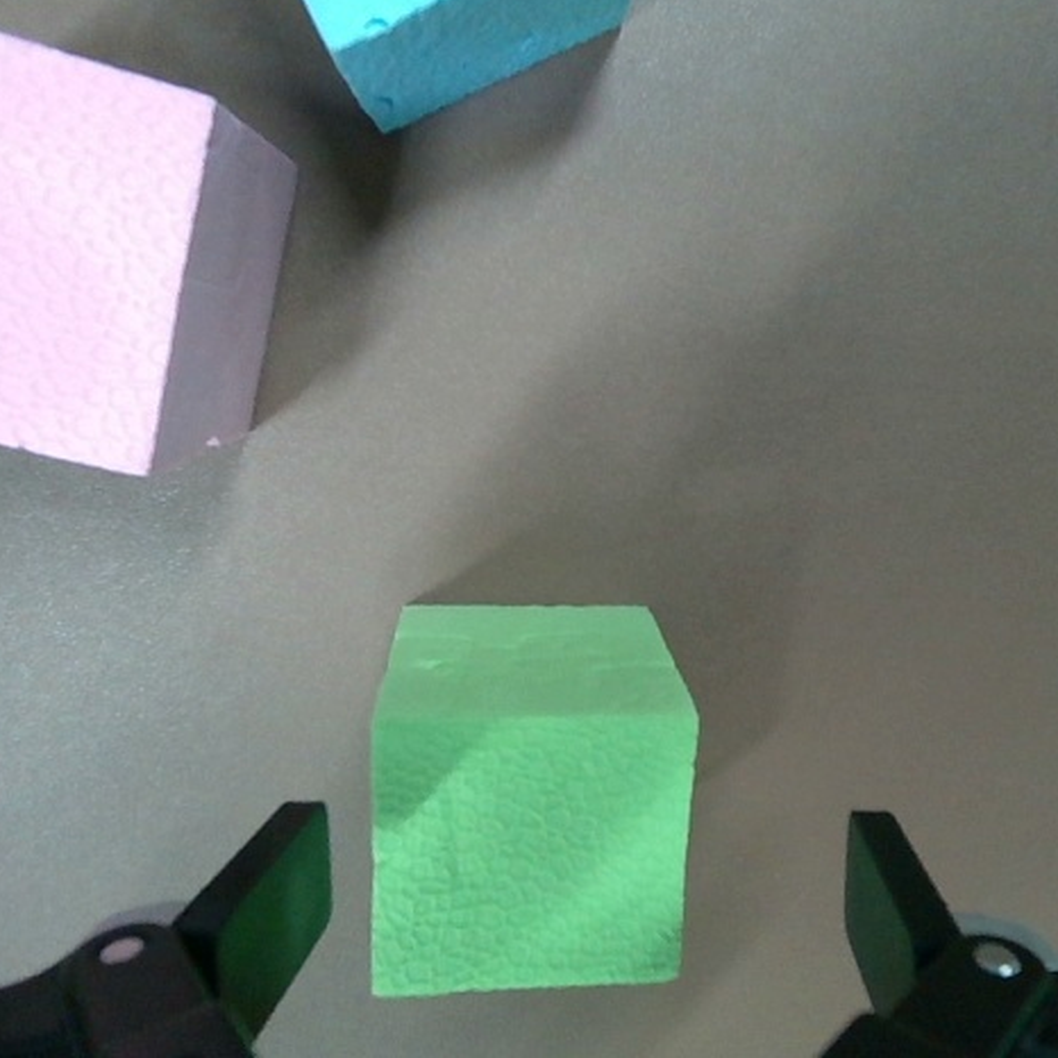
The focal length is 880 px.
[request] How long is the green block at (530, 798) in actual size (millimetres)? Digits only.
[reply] 81
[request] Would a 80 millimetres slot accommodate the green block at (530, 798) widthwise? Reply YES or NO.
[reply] YES
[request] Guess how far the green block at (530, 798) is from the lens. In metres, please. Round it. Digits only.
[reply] 0.16
